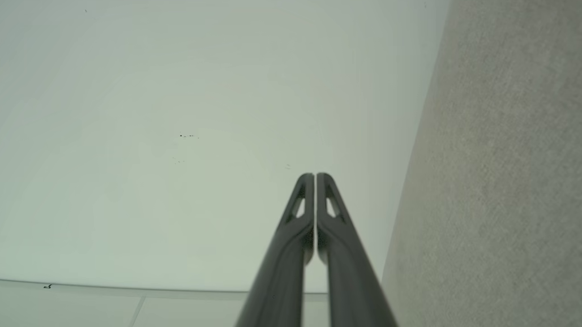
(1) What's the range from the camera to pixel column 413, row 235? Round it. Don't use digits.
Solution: Thirty-nine centimetres
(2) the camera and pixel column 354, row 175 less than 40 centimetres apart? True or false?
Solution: False
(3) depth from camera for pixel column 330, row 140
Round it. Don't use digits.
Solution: Sixty-seven centimetres
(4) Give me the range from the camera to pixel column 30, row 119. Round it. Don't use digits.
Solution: Seventy-two centimetres
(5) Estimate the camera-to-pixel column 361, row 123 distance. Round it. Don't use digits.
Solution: Sixty-four centimetres
